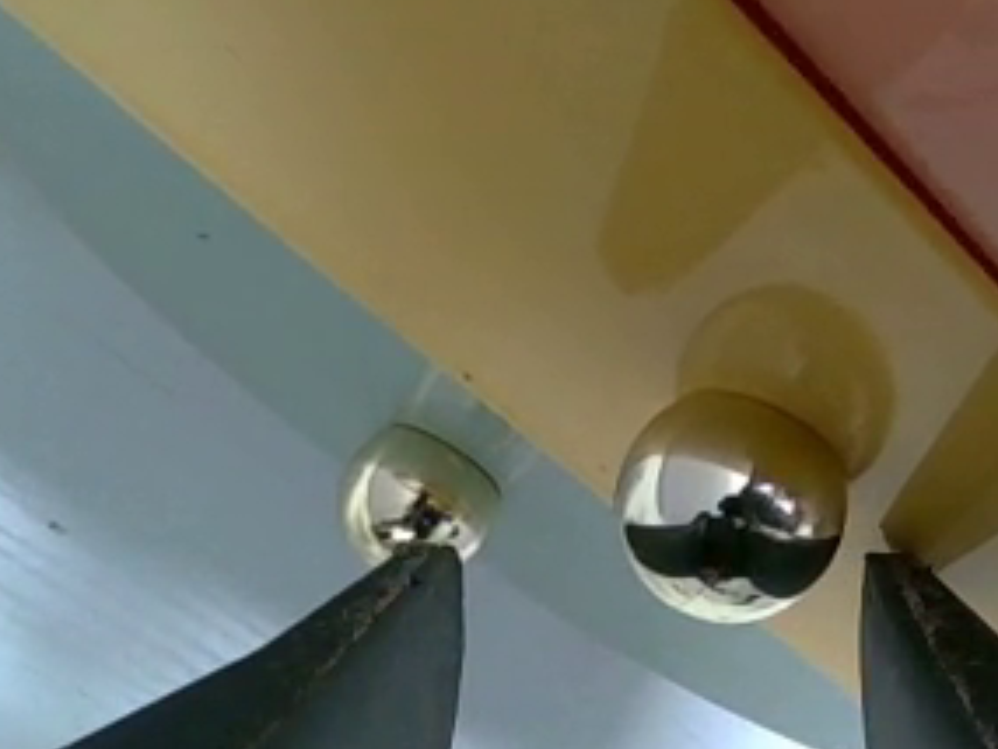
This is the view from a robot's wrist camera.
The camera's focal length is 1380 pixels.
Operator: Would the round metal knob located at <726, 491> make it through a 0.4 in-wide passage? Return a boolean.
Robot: False
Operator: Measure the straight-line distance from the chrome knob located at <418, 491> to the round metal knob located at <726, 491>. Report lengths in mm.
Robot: 80
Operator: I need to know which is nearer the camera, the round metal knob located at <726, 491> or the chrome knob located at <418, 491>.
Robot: round metal knob
